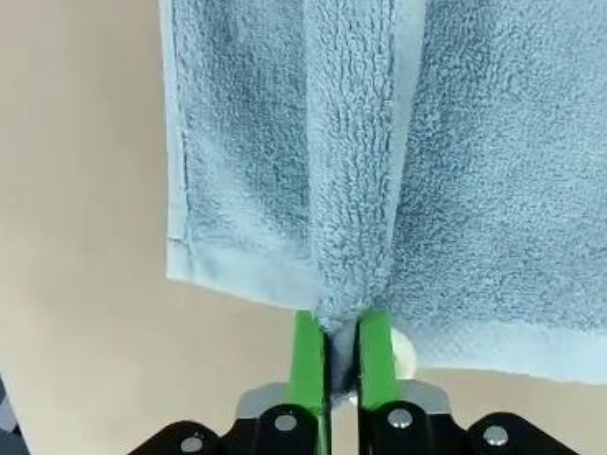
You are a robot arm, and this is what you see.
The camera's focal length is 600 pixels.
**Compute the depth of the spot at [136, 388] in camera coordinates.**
26.0 centimetres

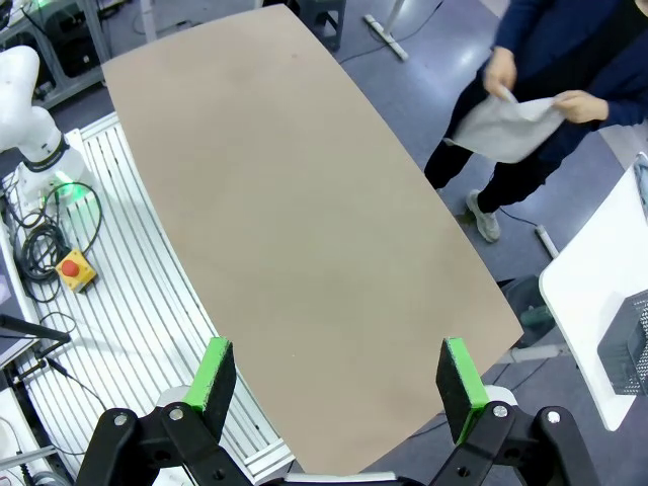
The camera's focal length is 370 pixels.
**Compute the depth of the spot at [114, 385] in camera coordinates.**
71.0 centimetres

